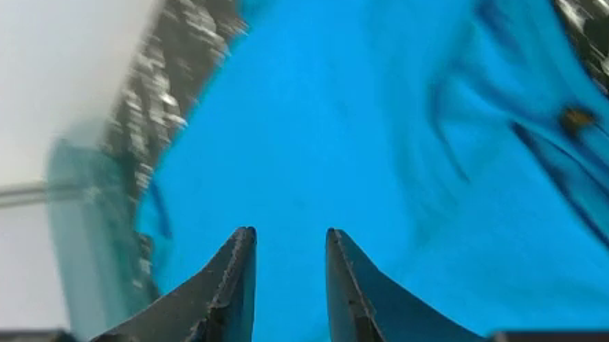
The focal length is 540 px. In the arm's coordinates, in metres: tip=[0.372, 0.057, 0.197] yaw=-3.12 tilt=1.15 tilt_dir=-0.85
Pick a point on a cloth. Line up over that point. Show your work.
Cloth: at (402, 83)
Where the gripper would land: (591, 191)
Error right in the picture: about -0.129 m
Error up in the picture: about 0.057 m
Picture right, in the arm's axes = (cos(yaw), sin(yaw)) = (cos(-3.12), sin(-3.12)) = (-1.000, -0.022)
Picture up, in the arm's axes = (-sin(yaw), cos(yaw)) = (0.022, -1.000)
Move = error right * picture right + error up * picture up = -0.129 * (-1.000, -0.022) + 0.057 * (0.022, -1.000) = (0.130, -0.054) m
Goal = tip + move = (0.372, 0.057) + (0.130, -0.054) = (0.502, 0.003) m
Length of the move = sqrt(0.130^2 + (-0.054)^2) = 0.141 m
Lined up already (within 0.02 m)? 0.141 >= 0.02, so no
